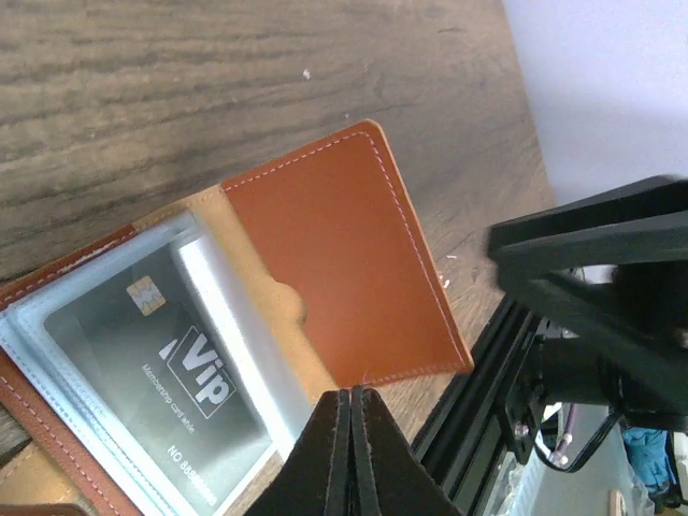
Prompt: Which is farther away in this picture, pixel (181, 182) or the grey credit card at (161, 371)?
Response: pixel (181, 182)

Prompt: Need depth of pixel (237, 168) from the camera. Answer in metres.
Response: 0.187 metres

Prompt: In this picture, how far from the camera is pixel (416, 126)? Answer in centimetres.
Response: 31.8 centimetres

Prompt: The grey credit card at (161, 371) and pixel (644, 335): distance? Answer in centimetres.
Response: 15.8 centimetres

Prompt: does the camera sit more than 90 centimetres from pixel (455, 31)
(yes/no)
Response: no

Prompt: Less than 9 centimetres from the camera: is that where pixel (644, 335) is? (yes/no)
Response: no

